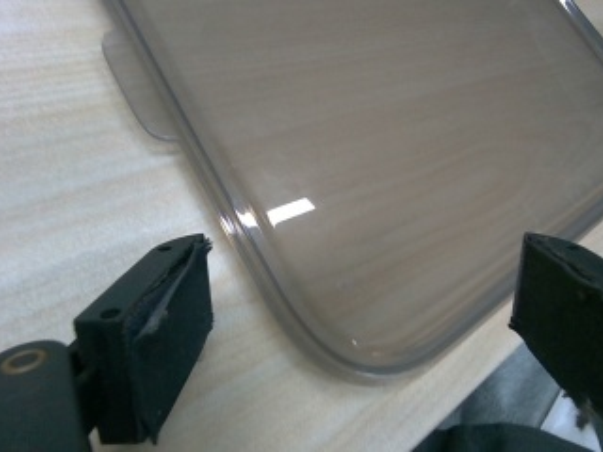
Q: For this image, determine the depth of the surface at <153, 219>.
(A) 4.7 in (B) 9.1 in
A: (A)
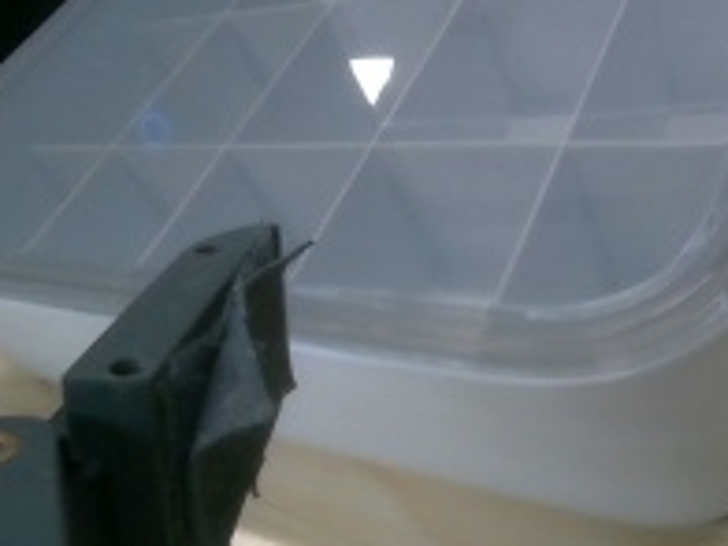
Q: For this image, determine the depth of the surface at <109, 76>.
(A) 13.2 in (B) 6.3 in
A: (A)
